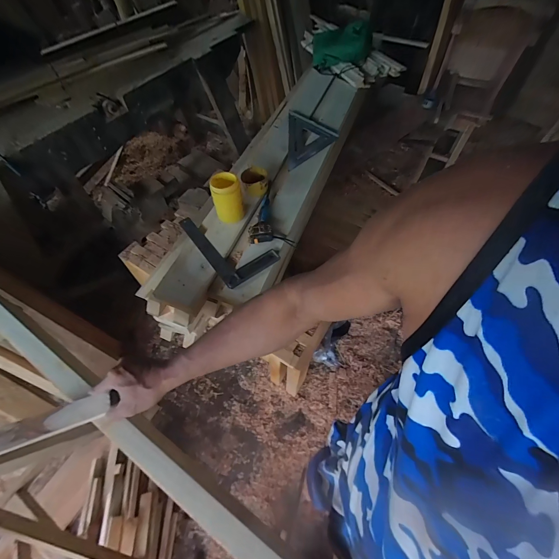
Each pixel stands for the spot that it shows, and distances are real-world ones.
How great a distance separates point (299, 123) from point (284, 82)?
1.349 metres

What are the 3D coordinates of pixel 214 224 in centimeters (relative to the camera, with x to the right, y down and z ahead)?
(-22.1, -18.7, 99.8)

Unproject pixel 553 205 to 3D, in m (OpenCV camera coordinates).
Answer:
(0.150, -0.041, 0.160)

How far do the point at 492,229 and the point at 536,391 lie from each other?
0.092m

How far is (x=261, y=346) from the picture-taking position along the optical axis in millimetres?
456

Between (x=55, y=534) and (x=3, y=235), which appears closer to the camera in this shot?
(x=55, y=534)

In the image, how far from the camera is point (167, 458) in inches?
18.45

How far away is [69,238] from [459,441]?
166.0cm

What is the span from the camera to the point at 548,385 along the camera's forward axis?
5.94 inches

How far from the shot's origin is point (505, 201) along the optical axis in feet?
0.570

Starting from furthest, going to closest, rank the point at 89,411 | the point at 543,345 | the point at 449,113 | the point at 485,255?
1. the point at 449,113
2. the point at 89,411
3. the point at 485,255
4. the point at 543,345

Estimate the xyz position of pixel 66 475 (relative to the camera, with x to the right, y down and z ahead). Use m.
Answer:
(-0.837, 0.768, 1.146)

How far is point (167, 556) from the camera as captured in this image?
101.4 cm

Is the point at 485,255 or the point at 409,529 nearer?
the point at 485,255

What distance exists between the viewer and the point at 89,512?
1073 mm

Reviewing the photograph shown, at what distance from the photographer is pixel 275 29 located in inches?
86.01

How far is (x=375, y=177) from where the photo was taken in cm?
146.0

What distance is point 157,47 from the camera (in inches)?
61.94

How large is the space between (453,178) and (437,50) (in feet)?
5.765

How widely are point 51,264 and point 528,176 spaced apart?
64.81 inches

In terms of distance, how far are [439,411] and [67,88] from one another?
5.790ft

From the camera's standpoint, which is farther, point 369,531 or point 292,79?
point 292,79

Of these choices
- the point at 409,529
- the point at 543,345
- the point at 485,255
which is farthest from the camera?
the point at 409,529
